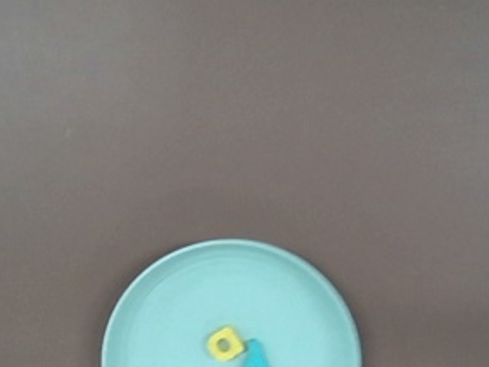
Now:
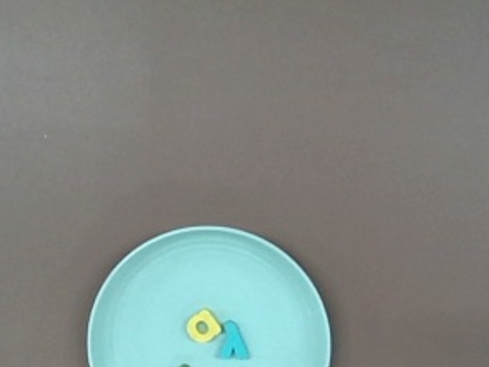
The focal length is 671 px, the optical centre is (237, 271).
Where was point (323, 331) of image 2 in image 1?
[352, 355]
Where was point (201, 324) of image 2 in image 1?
[222, 341]
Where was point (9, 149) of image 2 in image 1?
[28, 145]
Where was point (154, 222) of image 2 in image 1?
[179, 231]
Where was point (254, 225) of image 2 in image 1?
[285, 240]
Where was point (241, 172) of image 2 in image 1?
[274, 182]
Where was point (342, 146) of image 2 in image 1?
[384, 161]
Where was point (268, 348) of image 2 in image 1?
out of view
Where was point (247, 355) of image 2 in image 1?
out of view
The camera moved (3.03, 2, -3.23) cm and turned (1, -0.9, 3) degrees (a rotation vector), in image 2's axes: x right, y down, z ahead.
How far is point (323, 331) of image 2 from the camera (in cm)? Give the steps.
Same point in image 1: (352, 355)
Lens distortion: small
Corrected for the turn = (352, 355) rotated by (-1, 0.9, -3) degrees = (368, 361)
Shift in x = 368 - 323 = 45 px
Pixels from centre = 368 - 237 = 131 px
Depth = (focal length * move right - pixels from centre * move ahead) / shift = (671 * 3.03 - 131 * (-3.23)) / 45 = (2033.13 - (-423.13)) / 45 = 2456.26 / 45 = 54.6 cm
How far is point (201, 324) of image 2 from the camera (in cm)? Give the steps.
Same point in image 1: (222, 341)
Lens distortion: small
Corrected for the turn = (222, 341) rotated by (-1, 0.9, -3) degrees = (237, 353)
Shift in x = 237 - 201 = 36 px
Pixels from centre = 237 - 237 = 0 px
Depth = (focal length * move right - pixels from centre * move ahead) / shift = (671 * 3.03 - 0 * (-3.23)) / 36 = (2033.13 - 0) / 36 = 2033.13 / 36 = 56.5 cm
